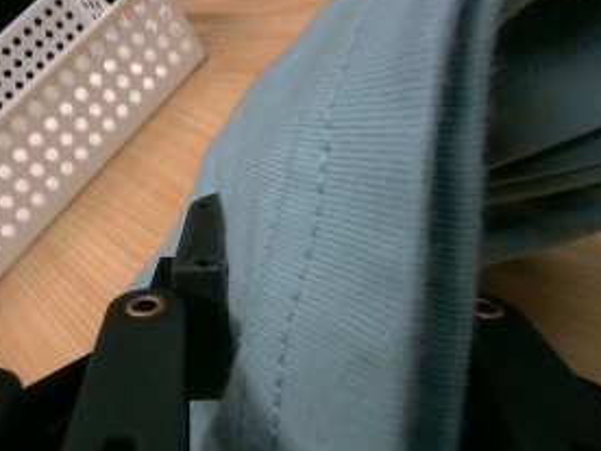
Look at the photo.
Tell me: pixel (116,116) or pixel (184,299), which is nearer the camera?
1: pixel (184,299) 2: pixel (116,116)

1

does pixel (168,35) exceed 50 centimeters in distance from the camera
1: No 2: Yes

1

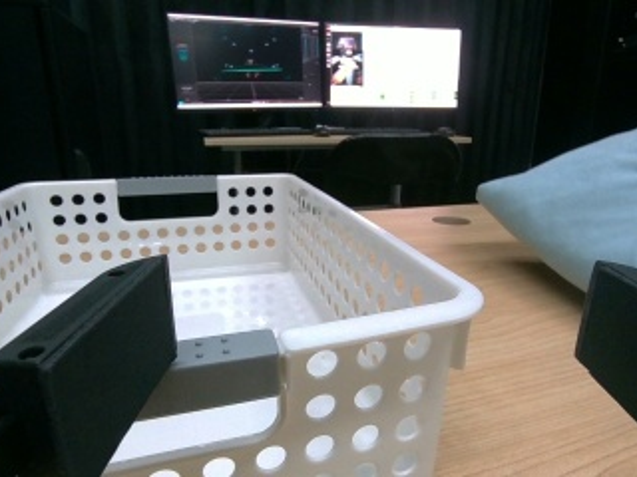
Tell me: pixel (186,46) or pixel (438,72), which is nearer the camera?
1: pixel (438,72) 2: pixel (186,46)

2

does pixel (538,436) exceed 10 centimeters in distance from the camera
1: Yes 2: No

1

